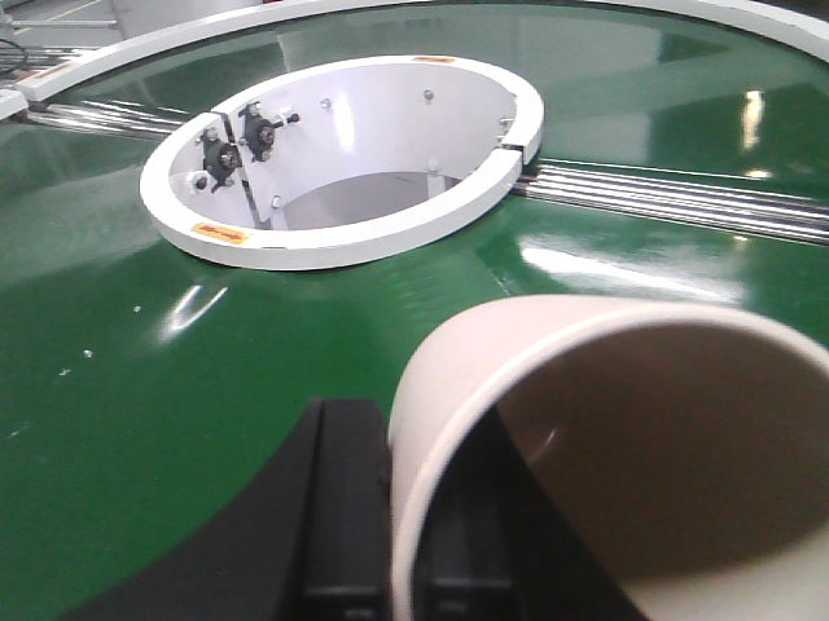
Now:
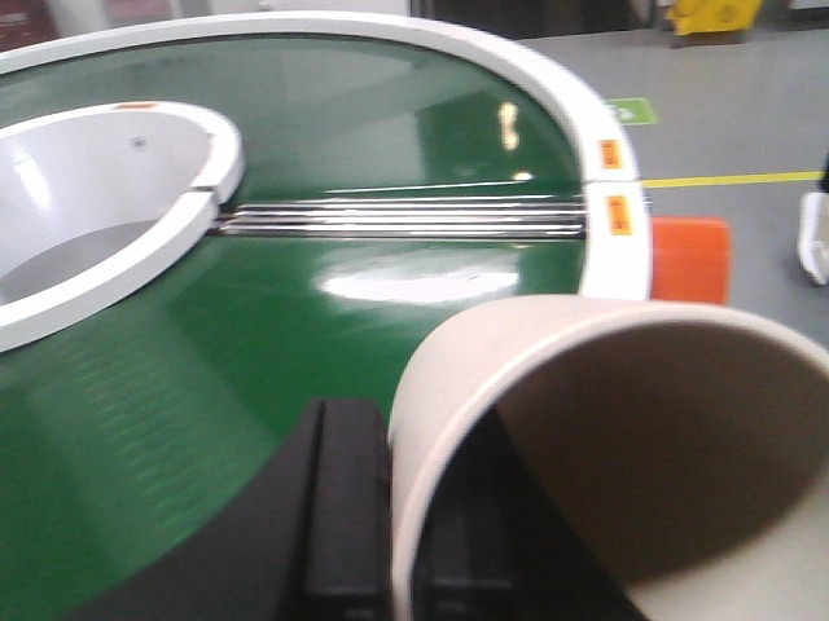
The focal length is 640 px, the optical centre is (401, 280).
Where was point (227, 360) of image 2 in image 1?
hidden
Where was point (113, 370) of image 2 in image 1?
[434, 304]
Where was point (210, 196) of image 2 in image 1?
[520, 155]
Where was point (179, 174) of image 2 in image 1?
[471, 130]
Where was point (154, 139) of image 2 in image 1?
[449, 93]
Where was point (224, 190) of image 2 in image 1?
[529, 152]
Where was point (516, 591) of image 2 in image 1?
on the gripper
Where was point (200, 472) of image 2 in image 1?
hidden
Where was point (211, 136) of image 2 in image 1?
[515, 96]
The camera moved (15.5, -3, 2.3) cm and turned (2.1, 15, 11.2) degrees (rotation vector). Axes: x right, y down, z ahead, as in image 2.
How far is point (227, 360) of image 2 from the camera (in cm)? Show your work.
Match in image 1: hidden, so can't triangulate
Depth ~ 64.3 cm
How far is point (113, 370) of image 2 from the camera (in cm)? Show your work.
Match in image 1: (434, 304)
Lens distortion: small
Without the rotation = (434, 304) rotated by (-2.1, -15, -11.2) degrees = (272, 338)
Parallax in x = 272 - 113 = 159 px
Pixels from centre = 272 - 401 = -129 px
Depth = (focal length * move right - pixels from centre * move ahead) / parallax = (640 * 15.5 - (-129) * 2.3) / 159 = (9920 - (-296.7)) / 159 = 10216.7 / 159 = 64.3 cm
